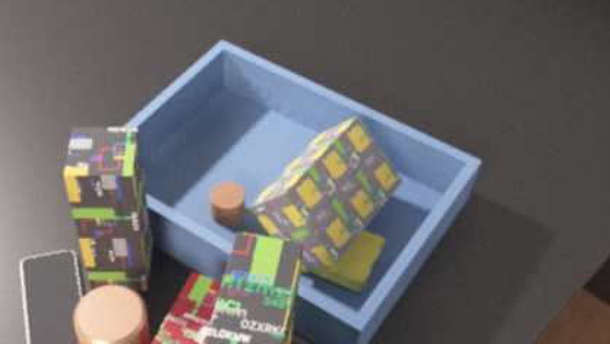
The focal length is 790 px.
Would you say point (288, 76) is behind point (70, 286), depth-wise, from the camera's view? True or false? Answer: true
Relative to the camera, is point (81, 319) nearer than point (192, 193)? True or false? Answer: true
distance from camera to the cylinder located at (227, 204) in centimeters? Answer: From the viewpoint of this photo, the cylinder located at (227, 204) is 98.4 centimeters away.
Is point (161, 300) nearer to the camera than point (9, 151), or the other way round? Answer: Between point (9, 151) and point (161, 300), the one closer to the camera is point (161, 300).
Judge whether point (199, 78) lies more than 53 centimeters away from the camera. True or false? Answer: true
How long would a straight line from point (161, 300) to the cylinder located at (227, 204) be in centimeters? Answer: A straight line from point (161, 300) to the cylinder located at (227, 204) would be 14.6 centimeters long.
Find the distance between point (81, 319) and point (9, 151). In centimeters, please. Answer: Point (9, 151) lies at a distance from point (81, 319) of about 38.8 centimeters.
